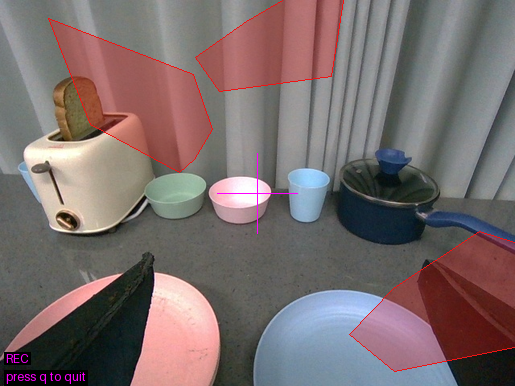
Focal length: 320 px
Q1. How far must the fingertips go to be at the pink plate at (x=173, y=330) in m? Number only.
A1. 0.339

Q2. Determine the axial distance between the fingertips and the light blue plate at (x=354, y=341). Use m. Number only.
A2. 0.167

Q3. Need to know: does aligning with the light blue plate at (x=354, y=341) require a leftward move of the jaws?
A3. no

